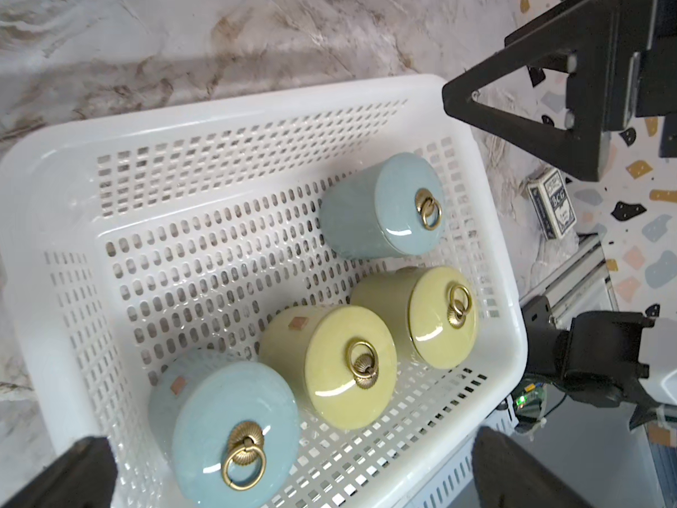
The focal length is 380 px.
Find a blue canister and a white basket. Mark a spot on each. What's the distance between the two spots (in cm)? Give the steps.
Blue canister: pixel (223, 416), depth ≈ 21.1 cm
White basket: pixel (156, 213), depth ≈ 28.6 cm
Offset in the image plane ≈ 12.8 cm
Depth offset = 28.6 - 21.1 = 7.5 cm
Straight-line distance = sqrt(offset in the image plane^2 + depth offset^2) = sqrt(12.8^2 + 7.5^2) = 14.8 cm
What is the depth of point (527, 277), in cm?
53.9
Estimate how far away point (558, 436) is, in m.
0.538
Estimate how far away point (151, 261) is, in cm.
28.6
